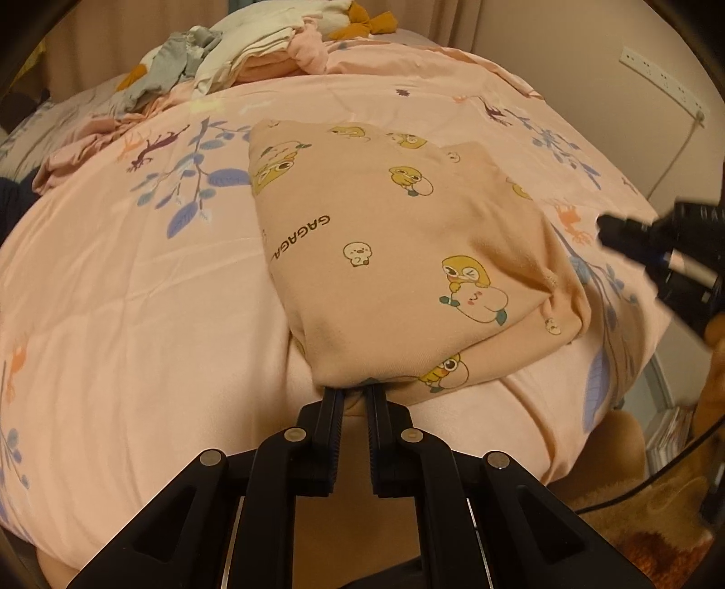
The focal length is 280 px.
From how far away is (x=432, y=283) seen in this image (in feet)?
0.391

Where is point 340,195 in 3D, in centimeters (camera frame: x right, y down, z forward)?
(-1.0, -5.8, 13.4)

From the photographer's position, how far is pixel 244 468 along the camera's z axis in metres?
0.064

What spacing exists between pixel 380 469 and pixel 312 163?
15.8cm

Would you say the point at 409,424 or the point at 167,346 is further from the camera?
the point at 167,346

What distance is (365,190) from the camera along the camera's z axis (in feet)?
0.444

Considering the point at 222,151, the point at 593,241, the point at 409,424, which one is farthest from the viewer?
the point at 222,151

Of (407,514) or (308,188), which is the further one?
(308,188)

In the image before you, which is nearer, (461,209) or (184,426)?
(184,426)

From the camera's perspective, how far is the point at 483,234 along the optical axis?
135mm

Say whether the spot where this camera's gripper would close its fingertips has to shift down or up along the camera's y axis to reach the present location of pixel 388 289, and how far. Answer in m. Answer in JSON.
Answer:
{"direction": "up", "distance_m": 0.043}

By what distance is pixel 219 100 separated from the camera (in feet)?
1.101

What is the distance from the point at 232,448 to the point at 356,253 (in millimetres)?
106

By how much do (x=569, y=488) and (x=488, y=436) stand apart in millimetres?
77

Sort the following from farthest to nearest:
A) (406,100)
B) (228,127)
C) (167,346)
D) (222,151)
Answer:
(406,100) > (228,127) > (222,151) > (167,346)

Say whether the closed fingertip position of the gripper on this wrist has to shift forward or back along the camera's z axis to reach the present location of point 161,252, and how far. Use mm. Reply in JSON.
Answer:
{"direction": "forward", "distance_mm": 35}

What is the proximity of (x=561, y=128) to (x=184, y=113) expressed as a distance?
80.7 cm

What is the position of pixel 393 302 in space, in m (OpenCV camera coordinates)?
(0.013, -0.003, 0.113)

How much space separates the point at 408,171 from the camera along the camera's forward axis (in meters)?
0.147

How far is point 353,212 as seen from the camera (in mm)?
129

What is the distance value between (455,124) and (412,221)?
31.0 centimetres

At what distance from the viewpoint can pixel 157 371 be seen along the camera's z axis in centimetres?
12.1

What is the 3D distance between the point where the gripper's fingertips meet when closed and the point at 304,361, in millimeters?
29

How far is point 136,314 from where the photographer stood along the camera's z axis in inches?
5.39

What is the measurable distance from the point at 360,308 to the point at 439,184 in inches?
3.58

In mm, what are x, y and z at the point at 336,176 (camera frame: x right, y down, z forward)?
(-13, -73, 141)

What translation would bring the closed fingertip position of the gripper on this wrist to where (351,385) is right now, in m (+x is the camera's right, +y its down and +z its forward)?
(-0.003, -0.006, -0.025)
